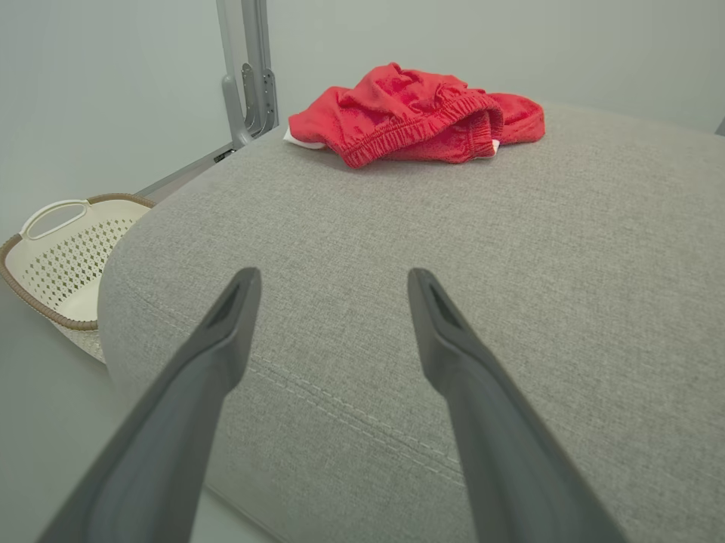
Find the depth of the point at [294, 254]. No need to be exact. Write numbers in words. nine inches
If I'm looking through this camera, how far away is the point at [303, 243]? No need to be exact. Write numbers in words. nine inches
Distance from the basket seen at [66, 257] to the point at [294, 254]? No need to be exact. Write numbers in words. twenty-one inches
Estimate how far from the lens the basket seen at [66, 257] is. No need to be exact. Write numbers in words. twenty-one inches
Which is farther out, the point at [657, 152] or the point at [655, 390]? the point at [657, 152]
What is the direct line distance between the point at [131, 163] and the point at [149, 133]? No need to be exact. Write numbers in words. three inches
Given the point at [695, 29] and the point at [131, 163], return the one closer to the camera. the point at [695, 29]
